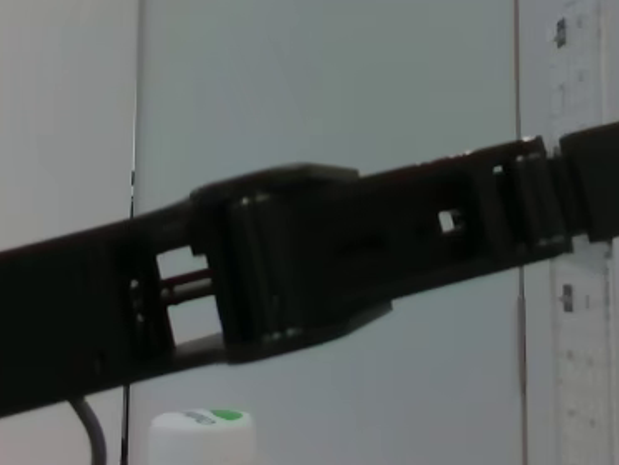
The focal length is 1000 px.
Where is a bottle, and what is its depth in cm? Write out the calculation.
Pixel: (202, 449)
Edges: (147, 458), (255, 458)
Span in the image = 255 - 147 = 108 px
Real span ≈ 3.1 cm
Depth = focal length · real span / span in the image = 1000 · 3.1 / 108 = 28.7 cm
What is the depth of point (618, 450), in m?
0.484
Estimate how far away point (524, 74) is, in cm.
54.7
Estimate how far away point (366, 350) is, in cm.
62.0
